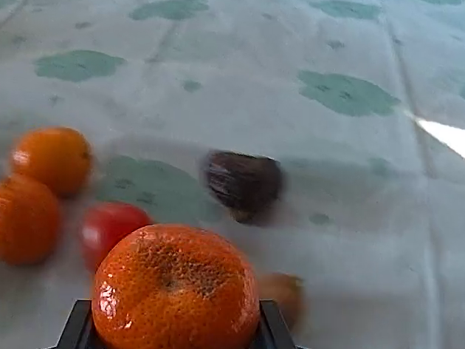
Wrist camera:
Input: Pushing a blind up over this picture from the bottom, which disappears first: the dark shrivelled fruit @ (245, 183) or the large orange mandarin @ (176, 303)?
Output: the large orange mandarin
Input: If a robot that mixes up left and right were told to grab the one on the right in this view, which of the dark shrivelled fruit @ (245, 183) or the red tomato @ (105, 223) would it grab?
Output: the red tomato
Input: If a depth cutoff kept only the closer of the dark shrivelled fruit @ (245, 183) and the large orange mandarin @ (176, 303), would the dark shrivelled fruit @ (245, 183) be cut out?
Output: yes
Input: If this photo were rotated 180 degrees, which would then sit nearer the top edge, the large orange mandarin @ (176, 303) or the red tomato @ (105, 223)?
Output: the large orange mandarin
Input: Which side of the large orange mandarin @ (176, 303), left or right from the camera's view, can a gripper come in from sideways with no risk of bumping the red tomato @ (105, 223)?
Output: right
